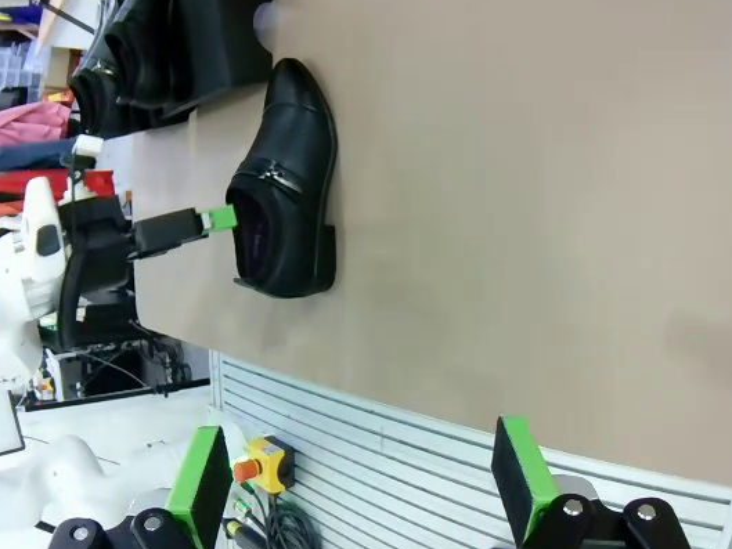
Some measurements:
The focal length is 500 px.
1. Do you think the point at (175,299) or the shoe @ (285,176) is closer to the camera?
shoe @ (285,176)
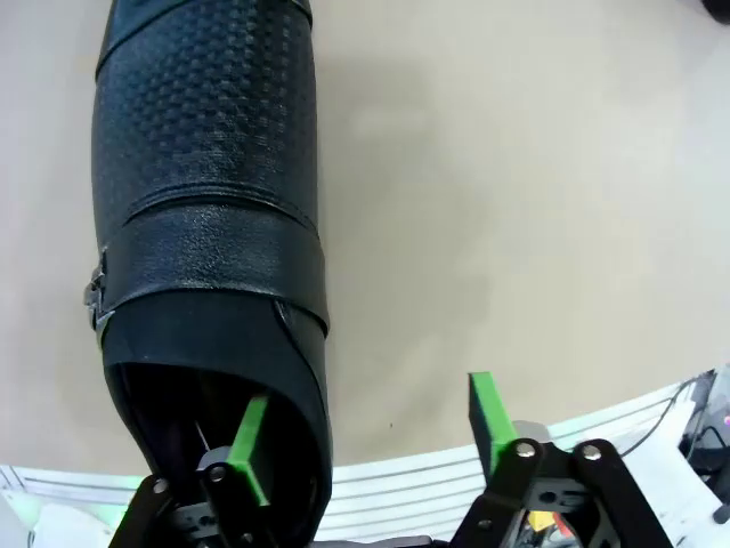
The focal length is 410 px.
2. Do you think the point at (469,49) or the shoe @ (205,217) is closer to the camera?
shoe @ (205,217)
